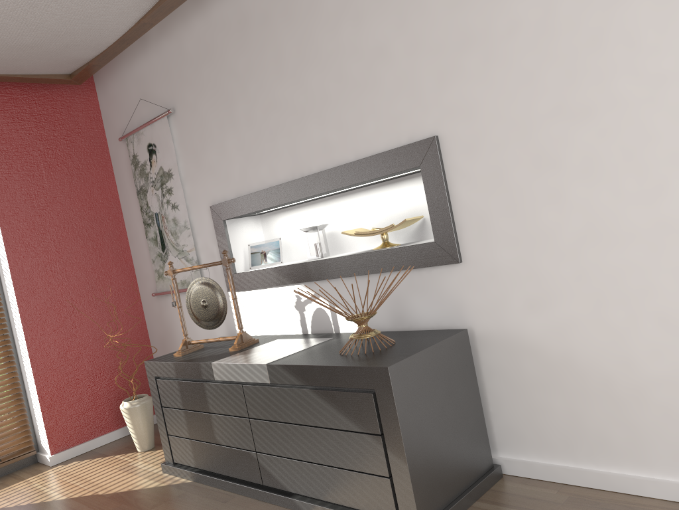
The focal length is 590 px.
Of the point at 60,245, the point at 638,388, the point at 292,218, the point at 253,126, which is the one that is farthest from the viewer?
the point at 60,245

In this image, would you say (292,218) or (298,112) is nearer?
(298,112)

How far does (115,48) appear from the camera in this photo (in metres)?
3.38

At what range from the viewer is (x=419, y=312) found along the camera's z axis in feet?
8.29

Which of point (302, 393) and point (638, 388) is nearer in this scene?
point (638, 388)

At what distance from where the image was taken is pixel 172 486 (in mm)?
2927

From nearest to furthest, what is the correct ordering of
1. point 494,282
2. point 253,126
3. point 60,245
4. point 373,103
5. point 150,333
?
point 494,282 < point 373,103 < point 253,126 < point 60,245 < point 150,333

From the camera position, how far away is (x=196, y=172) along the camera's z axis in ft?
11.4

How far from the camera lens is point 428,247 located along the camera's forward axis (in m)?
2.42

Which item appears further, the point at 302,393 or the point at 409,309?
the point at 409,309

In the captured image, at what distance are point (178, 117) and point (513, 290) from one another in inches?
90.4

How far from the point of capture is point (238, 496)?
2.65 meters

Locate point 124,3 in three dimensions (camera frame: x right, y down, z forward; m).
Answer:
(-1.05, -1.22, 2.86)

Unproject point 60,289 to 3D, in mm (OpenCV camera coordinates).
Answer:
(-1822, 227, 3833)

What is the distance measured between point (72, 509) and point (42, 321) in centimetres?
131

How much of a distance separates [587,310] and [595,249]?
0.22m

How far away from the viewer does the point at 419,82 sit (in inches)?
92.0

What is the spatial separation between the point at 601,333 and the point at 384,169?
1.07 meters

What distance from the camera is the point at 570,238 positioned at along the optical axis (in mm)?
2025

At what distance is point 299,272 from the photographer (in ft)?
9.78

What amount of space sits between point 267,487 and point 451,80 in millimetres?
1855

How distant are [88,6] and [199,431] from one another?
2093 millimetres

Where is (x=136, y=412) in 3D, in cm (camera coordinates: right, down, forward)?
(-122, 95, 353)
